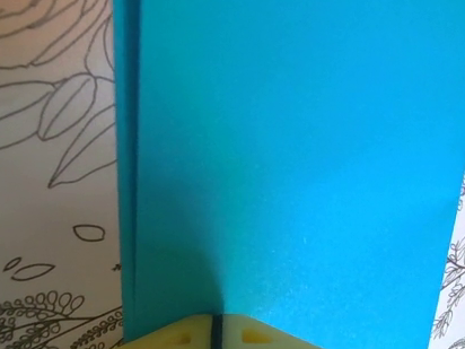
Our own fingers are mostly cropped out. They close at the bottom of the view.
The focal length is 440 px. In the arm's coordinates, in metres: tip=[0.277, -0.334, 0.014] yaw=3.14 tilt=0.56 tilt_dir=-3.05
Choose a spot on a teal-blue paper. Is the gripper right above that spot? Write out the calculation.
Teal-blue paper: pixel (314, 37)
Going straight down, the gripper lands at: (213, 332)
Offset right in the picture ~ 0.021 m
Offset up in the picture ~ 0.060 m
Picture right, in the arm's axes = (cos(yaw), sin(yaw)) = (cos(3.14), sin(3.14)) = (-1.000, 0.002)
Picture up, in the arm's axes = (-sin(yaw), cos(yaw)) = (-0.002, -1.000)
Move = offset right * picture right + offset up * picture up = 0.021 * (-1.000, 0.002) + 0.060 * (-0.002, -1.000) = (-0.021, -0.060) m
New position = tip + move = (0.277, -0.334) + (-0.021, -0.060) = (0.256, -0.394) m
Distance to move = sqrt((-0.021)**2 + (-0.060)**2) = 0.064 m
Lined up (within 0.02 m)? 0.064 >= 0.02, so no
